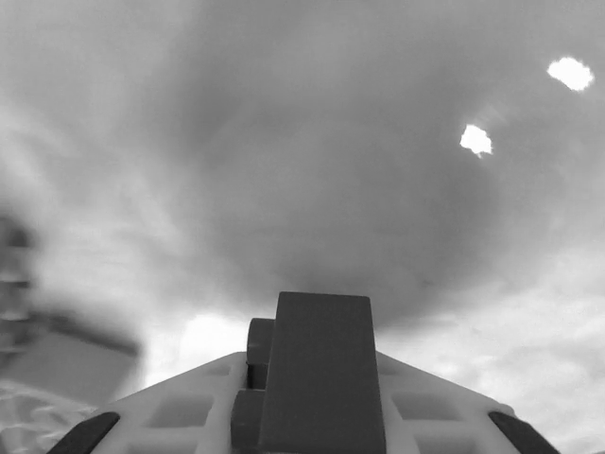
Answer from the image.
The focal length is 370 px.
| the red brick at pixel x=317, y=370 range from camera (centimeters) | 6.7 |
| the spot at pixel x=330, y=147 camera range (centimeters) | 7.6 |
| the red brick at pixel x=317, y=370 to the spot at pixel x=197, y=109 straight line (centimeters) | 5.6 |
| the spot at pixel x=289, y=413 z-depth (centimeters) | 6.0 |
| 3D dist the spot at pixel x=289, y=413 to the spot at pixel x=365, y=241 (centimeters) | 4.2 |
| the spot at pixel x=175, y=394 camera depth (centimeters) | 6.9 |
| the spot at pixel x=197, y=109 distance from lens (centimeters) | 7.6 |
